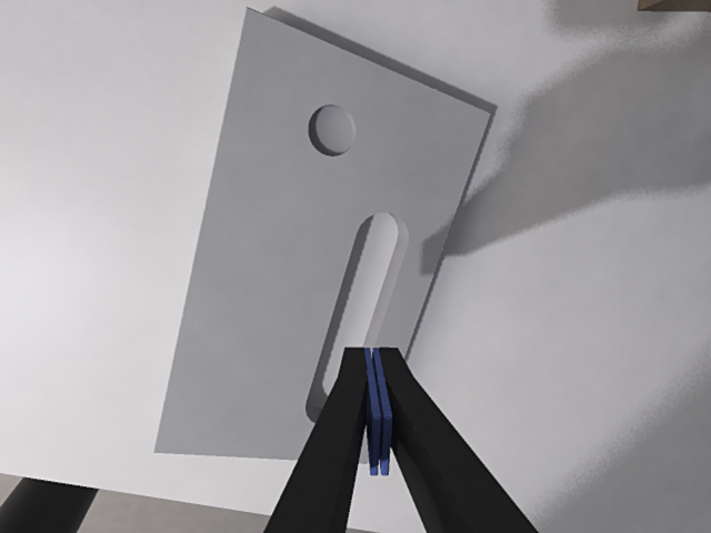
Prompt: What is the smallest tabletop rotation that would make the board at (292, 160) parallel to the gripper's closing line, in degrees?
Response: Approximately 74 degrees

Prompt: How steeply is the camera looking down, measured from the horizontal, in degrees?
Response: Approximately 69 degrees

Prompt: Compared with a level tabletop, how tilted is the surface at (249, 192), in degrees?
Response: Approximately 0 degrees

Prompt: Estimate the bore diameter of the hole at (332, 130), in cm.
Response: Approximately 2cm

